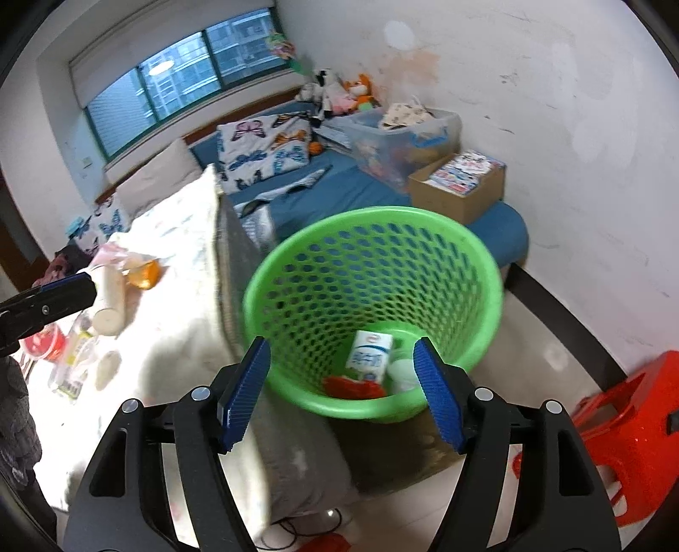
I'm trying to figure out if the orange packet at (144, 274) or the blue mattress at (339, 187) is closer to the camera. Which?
The orange packet is nearer.
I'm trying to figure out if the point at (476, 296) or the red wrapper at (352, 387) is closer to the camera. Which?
The point at (476, 296) is nearer.
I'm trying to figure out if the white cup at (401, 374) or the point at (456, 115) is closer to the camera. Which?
The white cup at (401, 374) is nearer.
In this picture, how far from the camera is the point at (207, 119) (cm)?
I'd estimate 176.7 centimeters.
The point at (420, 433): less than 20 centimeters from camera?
no
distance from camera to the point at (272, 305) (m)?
I'd estimate 0.309 meters.
